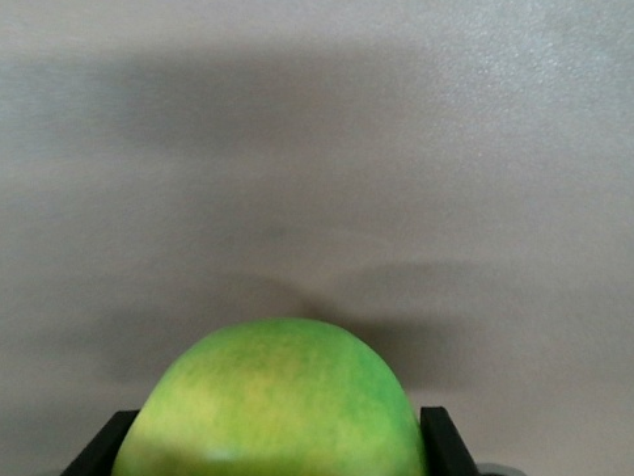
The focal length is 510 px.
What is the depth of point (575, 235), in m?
0.164
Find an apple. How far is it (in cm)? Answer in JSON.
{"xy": [275, 437], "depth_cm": 10.9}
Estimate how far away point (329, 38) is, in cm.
15.5
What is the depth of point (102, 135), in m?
0.171
